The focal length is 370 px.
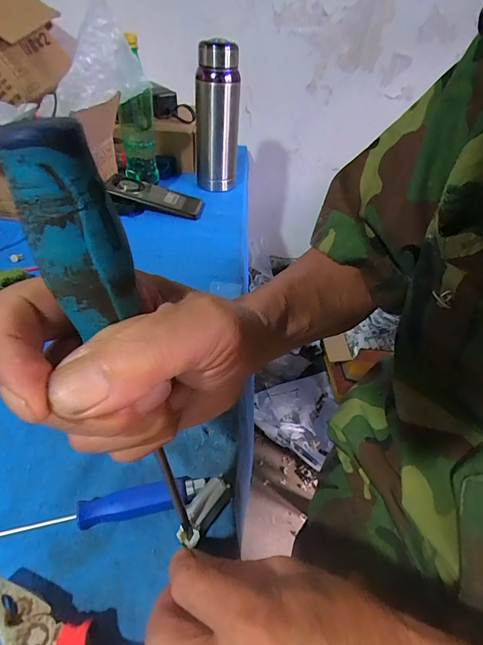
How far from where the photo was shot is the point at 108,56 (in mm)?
529

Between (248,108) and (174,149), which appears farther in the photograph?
(248,108)

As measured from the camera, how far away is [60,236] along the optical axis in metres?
0.11

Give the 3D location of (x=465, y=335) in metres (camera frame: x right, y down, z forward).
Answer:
(0.143, 0.008, 0.233)

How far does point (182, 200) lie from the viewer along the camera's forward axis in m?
0.66

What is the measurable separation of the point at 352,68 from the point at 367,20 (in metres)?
0.09

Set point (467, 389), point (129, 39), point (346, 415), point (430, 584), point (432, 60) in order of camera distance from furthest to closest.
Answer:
point (432, 60) → point (129, 39) → point (346, 415) → point (430, 584) → point (467, 389)

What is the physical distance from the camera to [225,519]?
0.890 ft

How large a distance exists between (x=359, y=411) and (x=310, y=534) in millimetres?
145

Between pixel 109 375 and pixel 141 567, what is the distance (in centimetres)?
19.4

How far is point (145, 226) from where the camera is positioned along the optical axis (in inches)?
23.16

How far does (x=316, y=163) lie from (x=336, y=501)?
35.12 inches

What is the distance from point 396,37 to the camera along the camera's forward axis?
81.7 centimetres

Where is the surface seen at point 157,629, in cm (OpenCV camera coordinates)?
(-4.3, 15.7, 18.8)

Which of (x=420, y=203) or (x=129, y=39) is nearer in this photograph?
(x=420, y=203)

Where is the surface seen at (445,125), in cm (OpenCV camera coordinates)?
(13.8, -13.3, 24.6)

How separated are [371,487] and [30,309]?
31.3cm

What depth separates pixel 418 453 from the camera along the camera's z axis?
0.30 meters

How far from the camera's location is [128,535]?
10.12 inches

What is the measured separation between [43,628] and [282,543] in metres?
0.75

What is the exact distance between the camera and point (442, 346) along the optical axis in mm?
252

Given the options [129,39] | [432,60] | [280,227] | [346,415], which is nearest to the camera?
[346,415]

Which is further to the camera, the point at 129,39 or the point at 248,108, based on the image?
the point at 248,108
